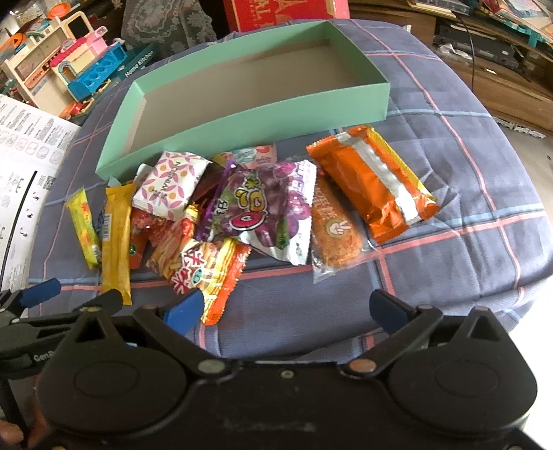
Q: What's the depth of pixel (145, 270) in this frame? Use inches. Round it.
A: 10 inches
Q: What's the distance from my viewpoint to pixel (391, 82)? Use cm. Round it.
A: 32 centimetres
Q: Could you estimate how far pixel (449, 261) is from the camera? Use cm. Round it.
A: 20 centimetres
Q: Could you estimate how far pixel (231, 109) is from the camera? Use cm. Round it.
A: 34 centimetres
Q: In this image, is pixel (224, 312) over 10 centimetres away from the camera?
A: yes
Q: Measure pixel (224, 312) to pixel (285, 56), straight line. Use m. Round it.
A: 0.42 metres
